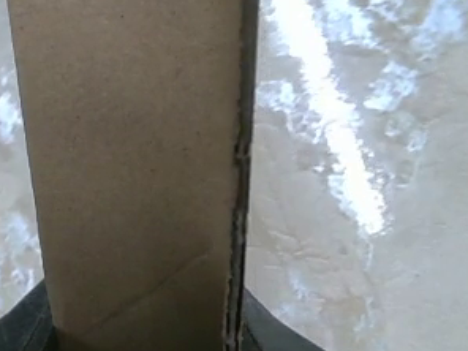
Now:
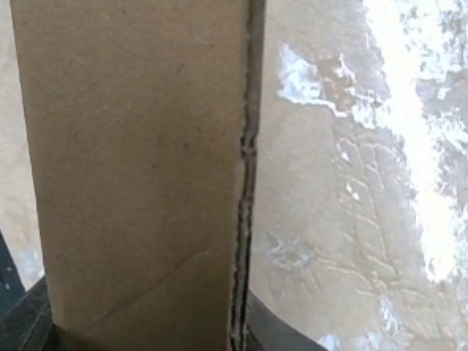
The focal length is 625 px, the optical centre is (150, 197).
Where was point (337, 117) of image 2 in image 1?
hidden
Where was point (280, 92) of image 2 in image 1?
hidden
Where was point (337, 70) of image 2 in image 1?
hidden
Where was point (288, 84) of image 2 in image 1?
hidden
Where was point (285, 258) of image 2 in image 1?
hidden
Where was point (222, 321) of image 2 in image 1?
on the gripper
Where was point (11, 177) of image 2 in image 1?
out of view
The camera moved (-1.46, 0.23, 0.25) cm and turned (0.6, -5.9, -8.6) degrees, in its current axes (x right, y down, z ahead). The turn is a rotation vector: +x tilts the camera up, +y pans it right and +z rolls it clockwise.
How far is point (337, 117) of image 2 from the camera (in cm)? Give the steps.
Match in image 1: hidden, so can't triangulate
Estimated depth ≈ 23.6 cm
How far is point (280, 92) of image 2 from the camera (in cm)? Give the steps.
Match in image 1: hidden, so can't triangulate
Estimated depth ≈ 23.7 cm
